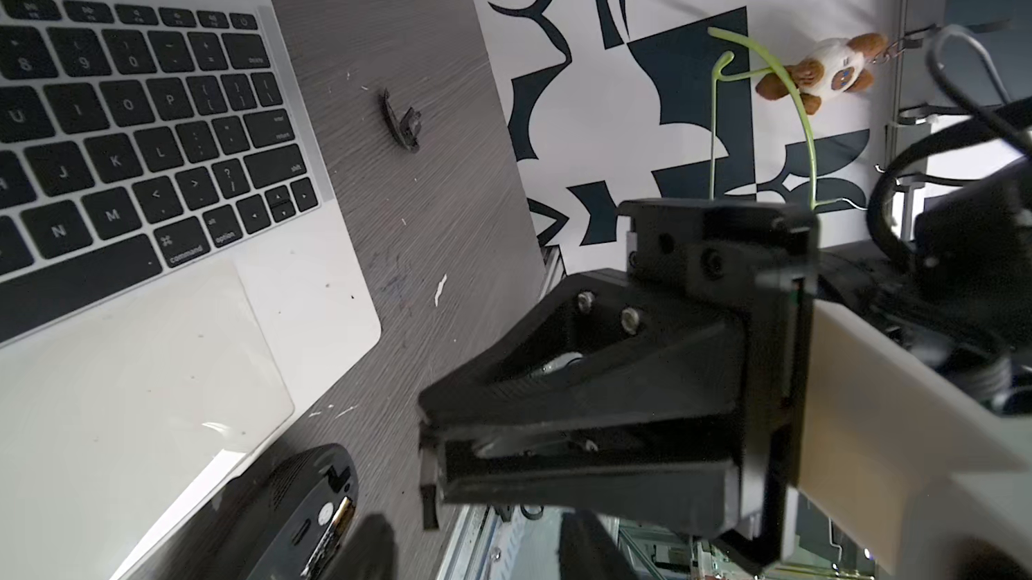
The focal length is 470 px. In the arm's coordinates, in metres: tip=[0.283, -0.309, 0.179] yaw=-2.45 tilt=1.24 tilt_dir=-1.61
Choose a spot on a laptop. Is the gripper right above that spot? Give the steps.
Laptop: pixel (82, 300)
Going straight down, the gripper lands at: (72, 499)
Offset right in the picture ≈ -0.012 m (as if seen from straight overhead; perspective puts the point's pixel right of the landing spot)
Offset up in the picture ≈ 0.065 m
Picture right, in the arm's axes = (cos(yaw), sin(yaw)) = (cos(-2.45), sin(-2.45)) = (-0.770, -0.638)
Picture up, in the arm's axes = (-sin(yaw), cos(yaw)) = (0.638, -0.770)
Move = offset right × picture right + offset up × picture up = -0.012 × (-0.770, -0.638) + 0.065 × (0.638, -0.770) = (0.051, -0.042) m
Target = tip + move = (0.283, -0.309) + (0.051, -0.042) = (0.334, -0.351) m
Distance to move = √(0.051² + (-0.042)²) = 0.066 m
Lined up (within 0.02 m)? 0.066 ≥ 0.02, so no
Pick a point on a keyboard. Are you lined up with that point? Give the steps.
Keyboard: pixel (40, 147)
Going straight down, the gripper lands at: (72, 499)
Offset right in the picture ≈ -0.037 m
Offset up in the picture ≈ 0.112 m
Picture right, in the arm's axes = (cos(yaw), sin(yaw)) = (cos(-2.45), sin(-2.45)) = (-0.770, -0.638)
Picture up, in the arm's axes = (-sin(yaw), cos(yaw)) = (0.638, -0.770)
Move = offset right × picture right + offset up × picture up = -0.037 × (-0.770, -0.638) + 0.112 × (0.638, -0.770) = (0.100, -0.063) m
Target = tip + move = (0.283, -0.309) + (0.100, -0.063) = (0.383, -0.372) m
Distance to move = √(0.100² + (-0.063)²) = 0.118 m
Lined up (within 0.02 m)? 0.118 ≥ 0.02, so no
